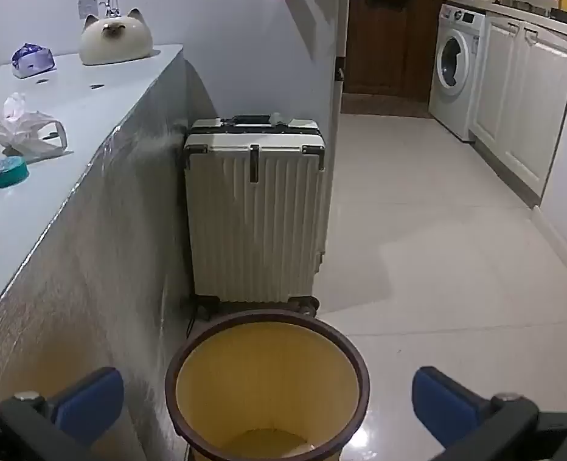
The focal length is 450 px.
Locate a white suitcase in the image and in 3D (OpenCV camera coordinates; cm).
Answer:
(254, 207), at (-7.2, -5.7, 113.0)

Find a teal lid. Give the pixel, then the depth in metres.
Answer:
(7, 171), 0.414 metres

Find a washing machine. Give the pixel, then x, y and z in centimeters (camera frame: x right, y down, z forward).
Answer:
[458,70], at (108.0, -99.8, 254.1)

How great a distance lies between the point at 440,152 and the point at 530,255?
3.219ft

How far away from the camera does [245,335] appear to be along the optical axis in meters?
0.622

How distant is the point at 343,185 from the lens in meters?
2.047

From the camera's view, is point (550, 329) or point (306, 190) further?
point (550, 329)

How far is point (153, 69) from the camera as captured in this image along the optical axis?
85.8 centimetres

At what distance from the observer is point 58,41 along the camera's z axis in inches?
42.17

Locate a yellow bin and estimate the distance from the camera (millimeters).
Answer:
[267,395], 677 millimeters

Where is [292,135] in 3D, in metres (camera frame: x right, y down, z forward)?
(0.024, -0.238, 1.115)

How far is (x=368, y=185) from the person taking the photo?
2057mm

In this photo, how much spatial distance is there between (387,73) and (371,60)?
0.156 m

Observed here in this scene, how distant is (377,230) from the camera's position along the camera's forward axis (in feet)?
5.710

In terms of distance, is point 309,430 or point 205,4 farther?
point 205,4

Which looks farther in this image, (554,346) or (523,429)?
(554,346)

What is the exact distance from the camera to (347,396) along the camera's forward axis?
1.848 ft

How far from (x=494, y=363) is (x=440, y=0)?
2.645 meters

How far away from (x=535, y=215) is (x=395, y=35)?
5.782 ft

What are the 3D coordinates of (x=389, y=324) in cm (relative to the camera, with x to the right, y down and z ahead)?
(31.8, 27.9, 131.5)

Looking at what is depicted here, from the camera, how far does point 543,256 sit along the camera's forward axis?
1.642 m
